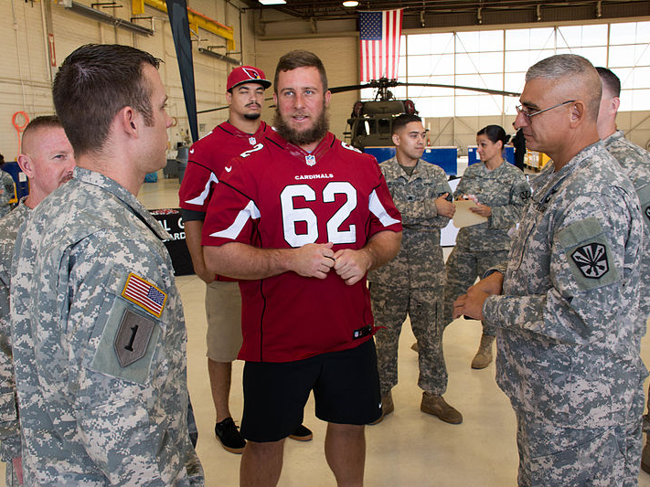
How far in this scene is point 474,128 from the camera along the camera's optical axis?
23.2m

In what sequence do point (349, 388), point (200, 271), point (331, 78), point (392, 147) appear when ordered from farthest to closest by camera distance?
1. point (331, 78)
2. point (392, 147)
3. point (200, 271)
4. point (349, 388)

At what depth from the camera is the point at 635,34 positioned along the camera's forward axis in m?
20.9

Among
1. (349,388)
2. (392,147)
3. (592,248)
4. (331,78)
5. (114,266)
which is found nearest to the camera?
(114,266)

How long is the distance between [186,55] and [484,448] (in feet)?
13.6

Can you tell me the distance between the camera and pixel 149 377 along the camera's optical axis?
3.19ft

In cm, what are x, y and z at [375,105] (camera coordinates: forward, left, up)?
(1215, -122, 335)

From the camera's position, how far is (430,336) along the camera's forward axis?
319 centimetres

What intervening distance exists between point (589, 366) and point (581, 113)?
786 millimetres

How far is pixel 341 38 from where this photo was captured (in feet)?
74.2

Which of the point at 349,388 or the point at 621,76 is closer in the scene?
the point at 349,388

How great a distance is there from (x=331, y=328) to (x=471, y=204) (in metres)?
1.70

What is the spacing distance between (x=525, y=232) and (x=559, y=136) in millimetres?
328

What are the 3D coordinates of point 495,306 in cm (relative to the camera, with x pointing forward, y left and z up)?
(166, -56, -21)

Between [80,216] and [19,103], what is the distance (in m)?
12.2

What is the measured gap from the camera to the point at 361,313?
1.97 metres

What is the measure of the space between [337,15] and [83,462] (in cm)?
2382

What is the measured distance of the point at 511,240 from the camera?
12.8 feet

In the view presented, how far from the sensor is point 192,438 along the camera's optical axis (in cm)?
139

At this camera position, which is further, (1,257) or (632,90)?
(632,90)

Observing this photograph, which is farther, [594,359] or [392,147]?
[392,147]

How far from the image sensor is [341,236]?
6.20 ft

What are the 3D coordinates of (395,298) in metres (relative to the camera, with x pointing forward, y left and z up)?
(3.21, -0.45, -0.35)
